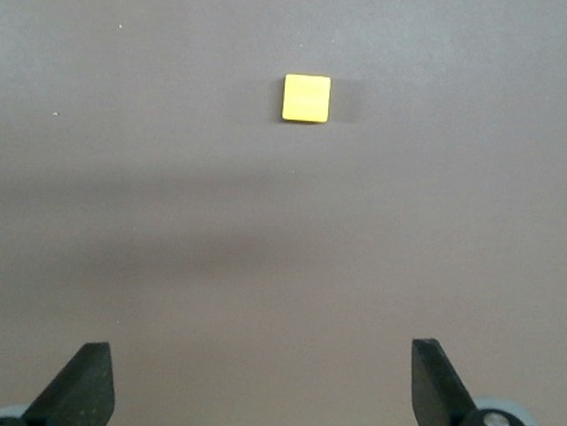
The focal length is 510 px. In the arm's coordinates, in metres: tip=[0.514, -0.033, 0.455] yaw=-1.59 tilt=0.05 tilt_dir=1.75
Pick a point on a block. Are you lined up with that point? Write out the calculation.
Block: at (306, 92)
Where the gripper would land: (300, 165)
Gap right in the picture ~ 0.009 m
Gap up in the picture ~ 0.087 m
Picture right, in the arm's axes = (cos(yaw), sin(yaw)) = (cos(-1.59), sin(-1.59)) = (-0.019, -1.000)
Picture up, in the arm's axes = (-sin(yaw), cos(yaw)) = (1.000, -0.019)
Move = gap right * picture right + gap up * picture up = 0.009 * (-0.019, -1.000) + 0.087 * (1.000, -0.019) = (0.087, -0.011) m
Goal = tip + move = (0.514, -0.033) + (0.087, -0.011) = (0.601, -0.044) m
Distance to move = sqrt(0.087**2 + (-0.011)**2) = 0.088 m
Lined up (within 0.02 m)? 0.088 >= 0.02, so no
